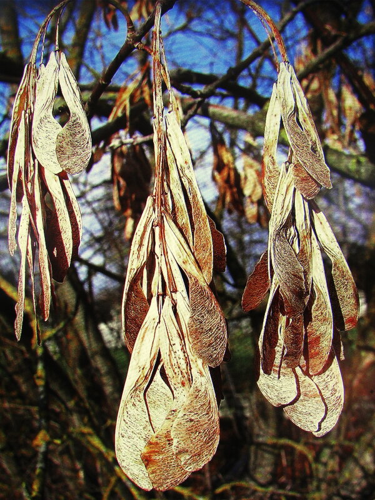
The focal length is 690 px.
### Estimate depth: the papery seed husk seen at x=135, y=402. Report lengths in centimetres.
About 14 centimetres.

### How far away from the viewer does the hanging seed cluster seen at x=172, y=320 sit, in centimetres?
About 14 centimetres.

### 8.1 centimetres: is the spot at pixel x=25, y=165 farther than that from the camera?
Yes.

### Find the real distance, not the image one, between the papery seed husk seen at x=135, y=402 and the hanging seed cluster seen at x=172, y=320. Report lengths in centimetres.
About 2 centimetres.

